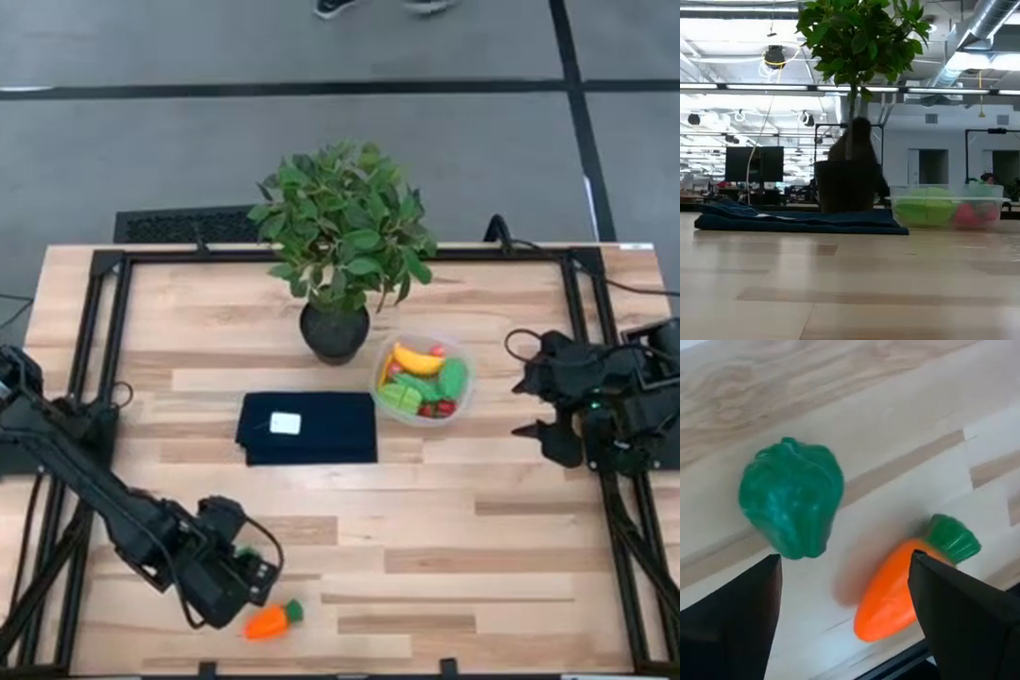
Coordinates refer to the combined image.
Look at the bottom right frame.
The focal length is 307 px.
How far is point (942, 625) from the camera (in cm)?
8.2
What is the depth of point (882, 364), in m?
0.165
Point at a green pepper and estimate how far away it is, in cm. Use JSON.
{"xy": [790, 497], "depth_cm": 12.7}
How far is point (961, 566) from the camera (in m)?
0.225
